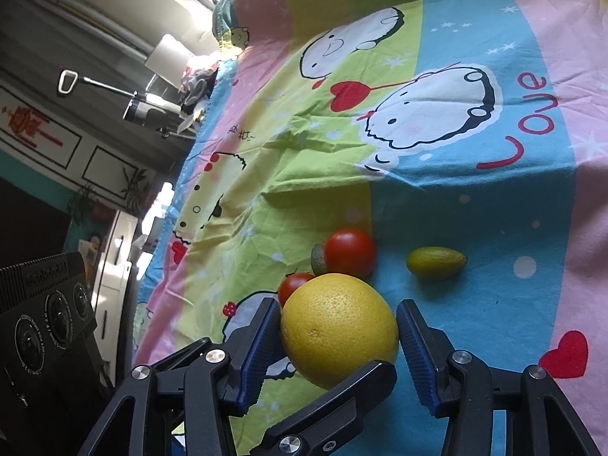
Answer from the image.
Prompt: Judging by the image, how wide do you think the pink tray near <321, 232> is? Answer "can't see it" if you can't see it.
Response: can't see it

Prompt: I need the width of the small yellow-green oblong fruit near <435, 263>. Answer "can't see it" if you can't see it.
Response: 1.7 cm

